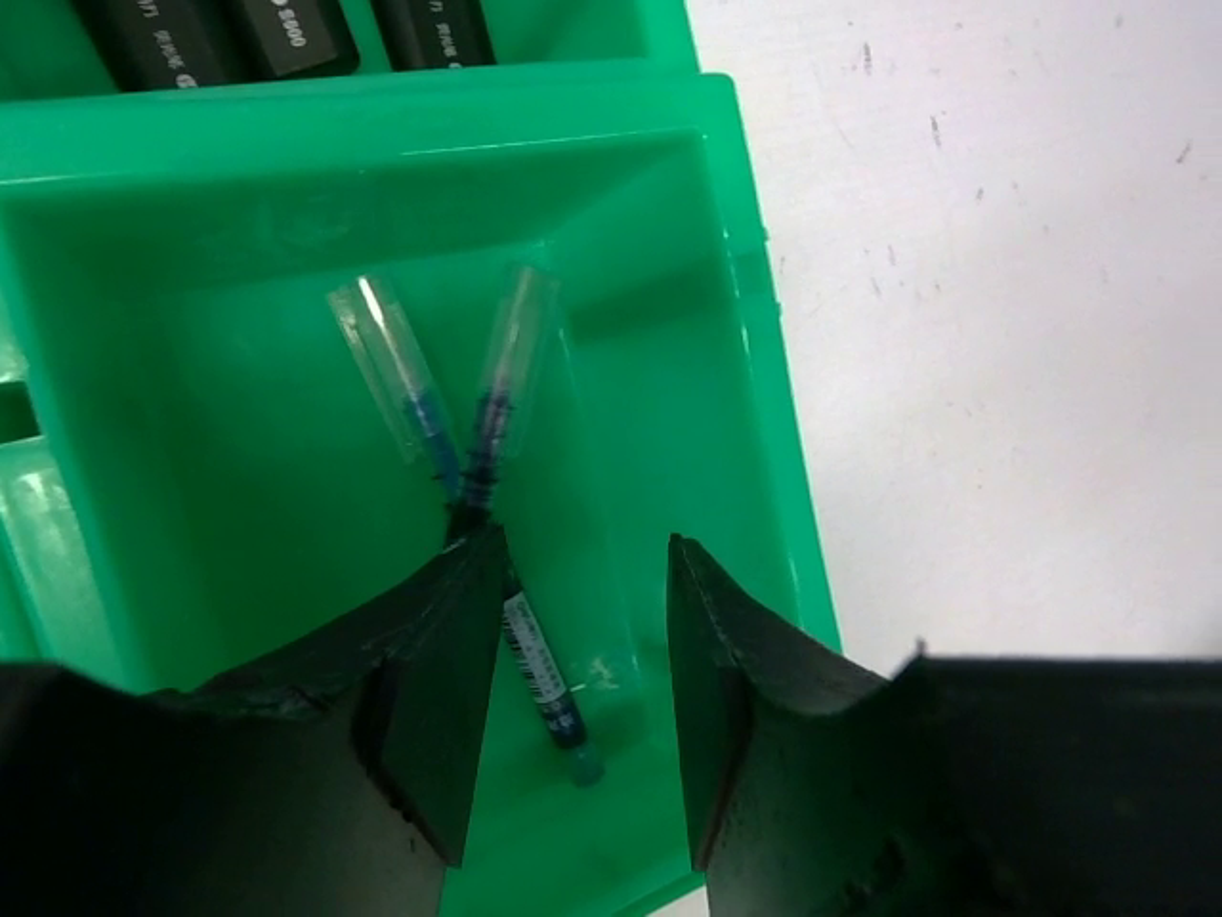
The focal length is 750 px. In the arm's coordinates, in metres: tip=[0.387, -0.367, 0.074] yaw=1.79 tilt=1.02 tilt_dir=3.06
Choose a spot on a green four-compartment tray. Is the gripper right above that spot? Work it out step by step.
Green four-compartment tray: at (210, 495)
Where the gripper would land: (504, 541)
Error right in the picture ≈ -0.068 m
Error up in the picture ≈ 0.011 m
Picture right, in the arm's axes = (cos(yaw), sin(yaw)) = (cos(1.79), sin(1.79)) = (-0.217, 0.976)
Picture up, in the arm's axes = (-sin(yaw), cos(yaw)) = (-0.976, -0.217)
Move = error right × picture right + error up × picture up = -0.068 × (-0.217, 0.976) + 0.011 × (-0.976, -0.217) = (0.004, -0.069) m
New position = tip + move = (0.387, -0.367) + (0.004, -0.069) = (0.391, -0.436) m
Distance to move = √(0.004² + (-0.069)²) = 0.069 m
Lined up (within 0.02 m)? 0.069 ≥ 0.02, so no
